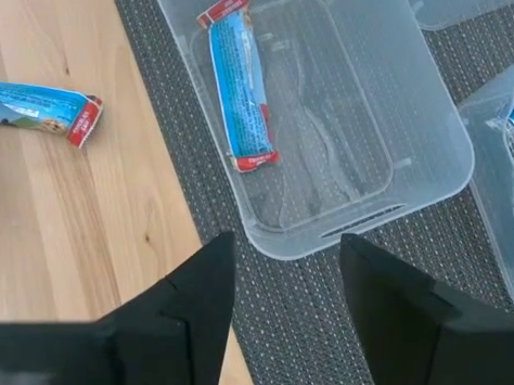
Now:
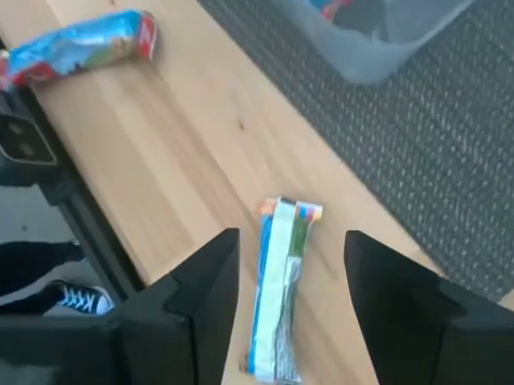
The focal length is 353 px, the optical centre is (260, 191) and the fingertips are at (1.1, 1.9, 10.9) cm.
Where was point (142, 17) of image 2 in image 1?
[87, 103]
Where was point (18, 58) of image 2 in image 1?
out of view
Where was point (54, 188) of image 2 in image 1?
out of view
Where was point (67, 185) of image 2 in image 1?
out of view
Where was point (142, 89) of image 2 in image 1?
[64, 163]
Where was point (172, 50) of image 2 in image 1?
[108, 136]
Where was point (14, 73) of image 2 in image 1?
out of view
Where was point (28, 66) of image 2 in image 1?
out of view
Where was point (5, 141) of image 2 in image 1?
out of view
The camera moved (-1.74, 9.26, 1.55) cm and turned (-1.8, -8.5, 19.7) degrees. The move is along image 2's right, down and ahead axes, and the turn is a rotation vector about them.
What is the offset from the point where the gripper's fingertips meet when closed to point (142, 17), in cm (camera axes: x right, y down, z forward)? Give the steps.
Same point in image 1: (87, 103)
Lens distortion: small
Corrected for the turn = (87, 103) rotated by (1.8, 8.5, -19.7) degrees = (127, 149)
Parallax in y = 149 - 17 = 132 px
Pixels from centre = 149 - 191 = -42 px
Depth = (focal length × move down - pixels from centre × move ahead) / parallax = (353 × 9.26 - (-42) × 1.55) / 132 = (3268.78 - (-65.1)) / 132 = 3333.88 / 132 = 25.3 cm
Right of the camera ≈ -8.6 cm
Down from the camera ≈ -12.6 cm
From the fingertips = (right, down, depth) - fingertips = (-8.6, -12.6, 25.3) - (1.1, 1.9, 10.9) = (-9.7, -14.5, 14.4) cm
Between the fingers? no
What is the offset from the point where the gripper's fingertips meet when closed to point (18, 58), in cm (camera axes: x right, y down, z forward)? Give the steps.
Same point in image 1: out of view, so can't triangulate
Estimated depth ≈ 25.3 cm
Right of the camera ≈ -17.6 cm
Down from the camera ≈ -9.7 cm
From the fingertips = (right, down, depth) - fingertips = (-17.6, -9.7, 25.3) - (1.1, 1.9, 10.9) = (-18.7, -11.6, 14.4) cm
Between the fingers? no
